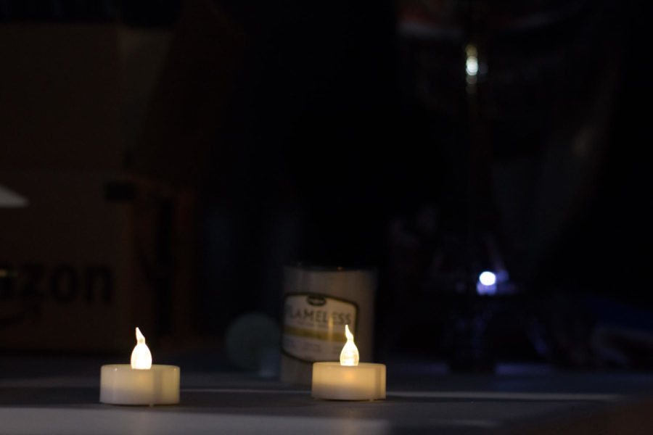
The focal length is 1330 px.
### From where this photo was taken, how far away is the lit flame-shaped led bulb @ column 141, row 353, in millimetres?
621 millimetres

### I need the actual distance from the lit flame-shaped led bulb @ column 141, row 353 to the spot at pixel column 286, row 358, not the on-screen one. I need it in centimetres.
15.4 centimetres

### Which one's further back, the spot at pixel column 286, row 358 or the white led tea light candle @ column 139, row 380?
the spot at pixel column 286, row 358

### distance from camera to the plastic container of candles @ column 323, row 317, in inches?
29.4 inches

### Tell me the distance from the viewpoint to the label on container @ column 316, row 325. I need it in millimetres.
747 millimetres

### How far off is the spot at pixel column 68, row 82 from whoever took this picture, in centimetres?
95.0 centimetres

